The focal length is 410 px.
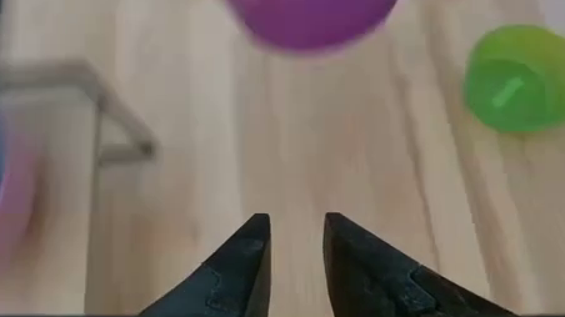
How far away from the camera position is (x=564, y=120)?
406 millimetres

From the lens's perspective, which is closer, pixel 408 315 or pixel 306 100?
pixel 408 315

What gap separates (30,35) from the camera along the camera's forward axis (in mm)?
503

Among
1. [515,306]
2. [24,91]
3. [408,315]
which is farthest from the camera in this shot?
[515,306]

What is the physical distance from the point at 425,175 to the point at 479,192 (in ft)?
0.184

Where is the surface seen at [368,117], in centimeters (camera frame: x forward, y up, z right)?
(45.4, 4.5, 9.5)

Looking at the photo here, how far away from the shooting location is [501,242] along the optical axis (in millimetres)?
407

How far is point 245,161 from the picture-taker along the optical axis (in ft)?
1.453

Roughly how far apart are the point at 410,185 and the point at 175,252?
25.4cm

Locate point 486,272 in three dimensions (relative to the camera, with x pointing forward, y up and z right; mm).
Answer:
(398, -112, 199)

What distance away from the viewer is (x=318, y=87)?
469mm

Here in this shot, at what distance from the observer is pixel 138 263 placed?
1.346ft

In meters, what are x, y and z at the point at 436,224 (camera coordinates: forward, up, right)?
(0.415, -0.067, 0.156)

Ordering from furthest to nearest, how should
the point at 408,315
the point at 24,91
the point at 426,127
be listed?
the point at 426,127
the point at 24,91
the point at 408,315

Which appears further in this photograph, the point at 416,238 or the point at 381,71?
the point at 381,71

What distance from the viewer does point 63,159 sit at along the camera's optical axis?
0.970 feet

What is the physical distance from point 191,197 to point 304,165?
126 millimetres

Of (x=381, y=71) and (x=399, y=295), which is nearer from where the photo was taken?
(x=399, y=295)

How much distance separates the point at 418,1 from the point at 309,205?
0.288 meters

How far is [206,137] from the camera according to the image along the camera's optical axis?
1.487 feet

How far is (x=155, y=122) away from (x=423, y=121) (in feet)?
0.987

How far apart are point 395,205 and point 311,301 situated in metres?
0.130

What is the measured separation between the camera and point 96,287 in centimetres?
27.6
